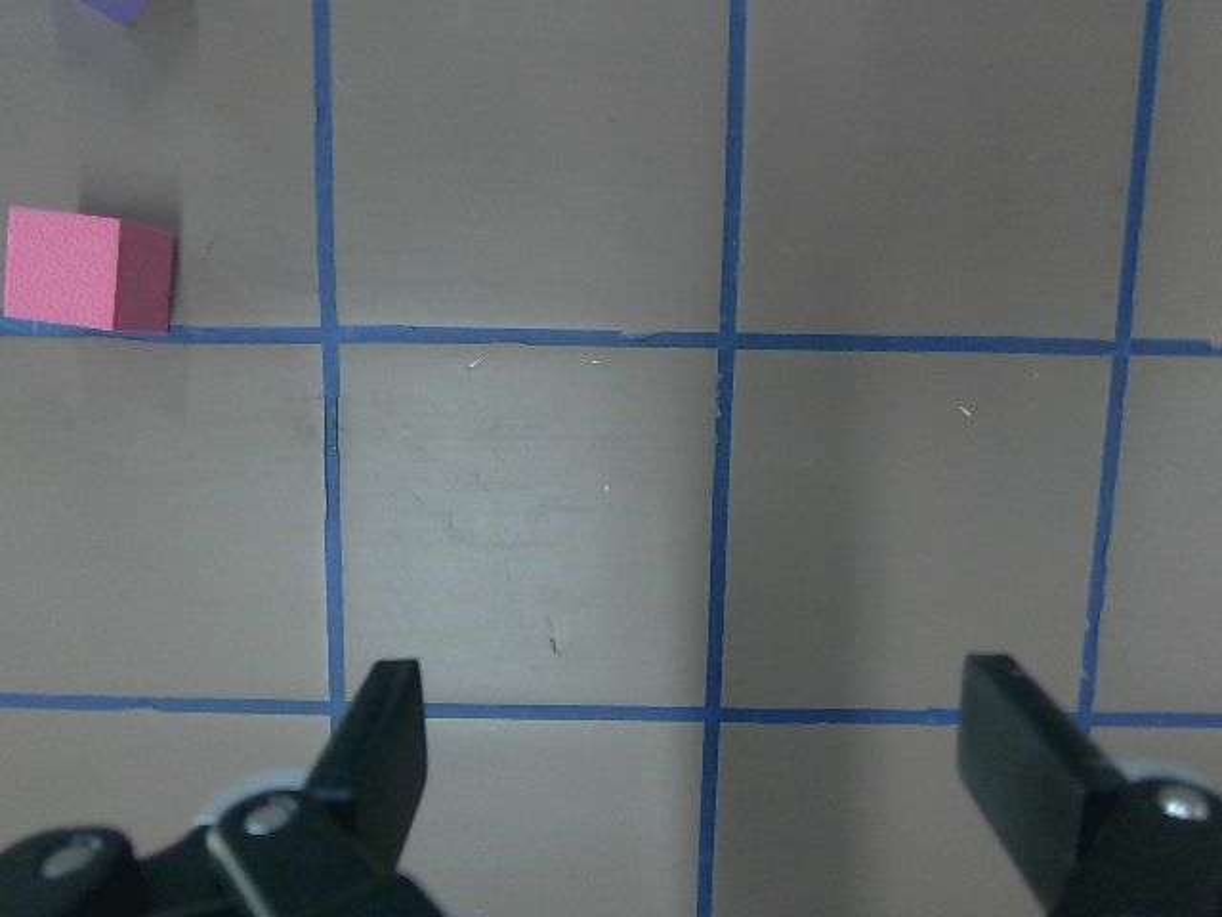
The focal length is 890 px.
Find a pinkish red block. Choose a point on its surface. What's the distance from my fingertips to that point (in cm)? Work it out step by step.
Where the fingertips would meet: at (691, 672), depth ≈ 15.9 cm
Pinkish red block: at (88, 268), depth ≈ 47.2 cm
Ahead = object depth − fingertip depth = 47.2 − 15.9 = 31.3 cm
Right of the fingertips ≈ -29.7 cm
Down from the fingertips ≈ -13.8 cm
Distance = √(ahead² + right² + down²) = √(31.3² + (-29.7)² + (-13.8)²) = 45.3 cm
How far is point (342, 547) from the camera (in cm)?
55.6
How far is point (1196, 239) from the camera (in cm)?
53.2
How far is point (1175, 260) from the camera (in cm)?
53.4
